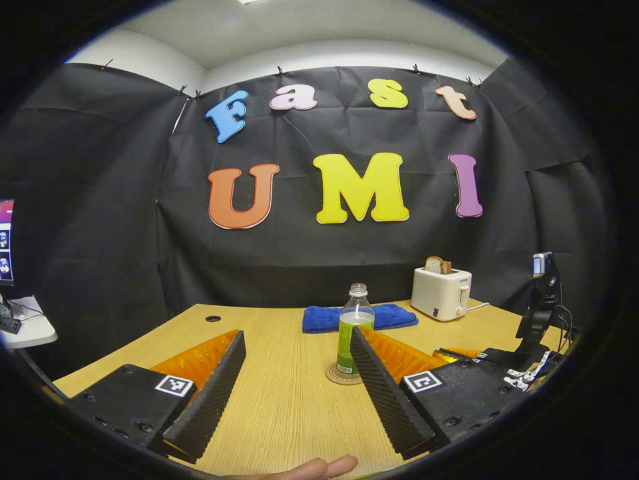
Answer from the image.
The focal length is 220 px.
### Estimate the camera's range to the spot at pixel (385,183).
roughly 70.0 centimetres

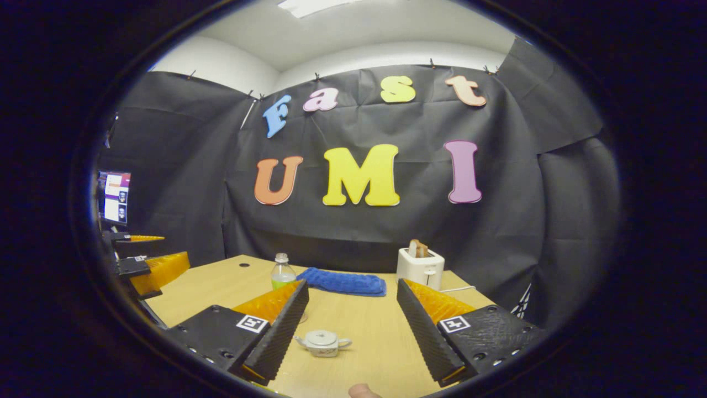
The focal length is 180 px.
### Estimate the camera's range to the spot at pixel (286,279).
roughly 34.8 centimetres

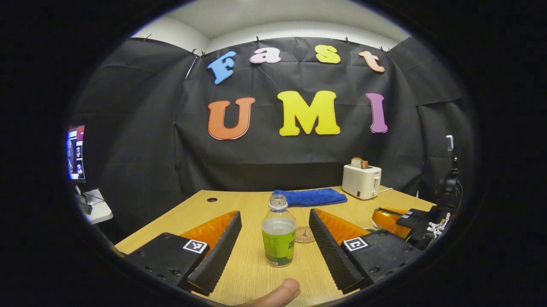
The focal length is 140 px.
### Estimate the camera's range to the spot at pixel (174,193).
roughly 64.5 centimetres

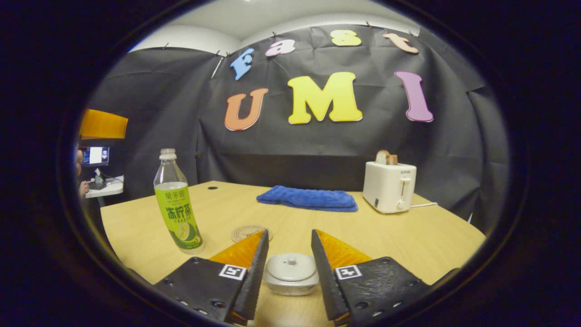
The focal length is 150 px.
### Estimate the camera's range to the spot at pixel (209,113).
roughly 87.9 centimetres

